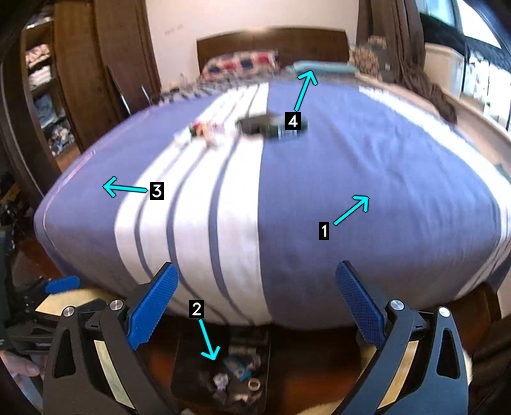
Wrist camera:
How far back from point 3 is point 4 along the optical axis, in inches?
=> 35.0 inches
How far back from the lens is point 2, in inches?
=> 17.8 inches
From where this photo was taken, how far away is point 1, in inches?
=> 7.2 inches
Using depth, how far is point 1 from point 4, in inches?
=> 58.0 inches
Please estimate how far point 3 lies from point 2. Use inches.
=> 21.0 inches
